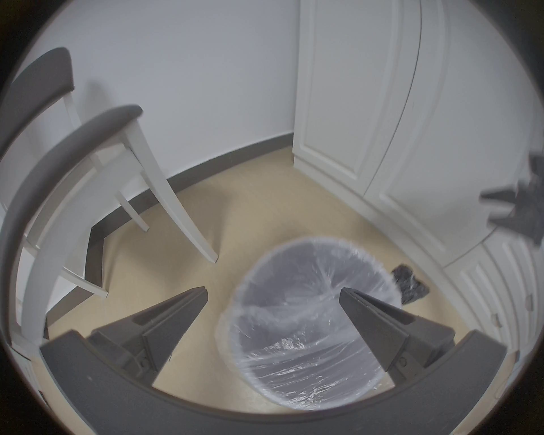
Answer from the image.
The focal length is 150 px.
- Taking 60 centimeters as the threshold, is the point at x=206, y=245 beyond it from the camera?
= Nope
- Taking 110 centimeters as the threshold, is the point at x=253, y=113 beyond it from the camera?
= Nope
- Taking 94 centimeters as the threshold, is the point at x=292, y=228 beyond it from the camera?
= Nope
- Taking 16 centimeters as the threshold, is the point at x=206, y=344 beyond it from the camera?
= Yep
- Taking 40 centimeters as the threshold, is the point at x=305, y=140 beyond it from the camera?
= Yep
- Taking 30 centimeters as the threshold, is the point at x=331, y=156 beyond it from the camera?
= Yep
